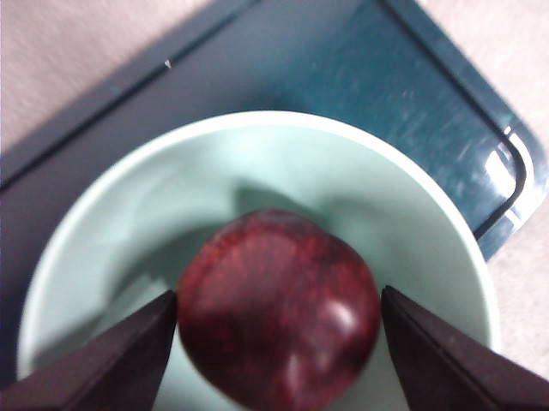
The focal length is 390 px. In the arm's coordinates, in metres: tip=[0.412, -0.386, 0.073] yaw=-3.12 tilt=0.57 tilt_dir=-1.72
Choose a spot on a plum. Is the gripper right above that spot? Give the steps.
Plum: at (279, 309)
Where the gripper would land: (284, 299)
Gap right in the picture ≈ -0.004 m
Gap up in the picture ≈ -0.001 m
Picture right, in the arm's axes = (cos(yaw), sin(yaw)) = (cos(-3.12), sin(-3.12)) = (-1.000, -0.022)
Picture up, in the arm's axes = (-sin(yaw), cos(yaw)) = (0.022, -1.000)
Move = gap right × picture right + gap up × picture up = -0.004 × (-1.000, -0.022) + (-0.001) × (0.022, -1.000) = (0.004, 0.001) m
Target = tip + move = (0.412, -0.386) + (0.004, 0.001) = (0.416, -0.385) m
Distance to move = √(0.004² + 0.001²) = 0.004 m
Lined up (within 0.02 m)? 0.004 < 0.02, so yes
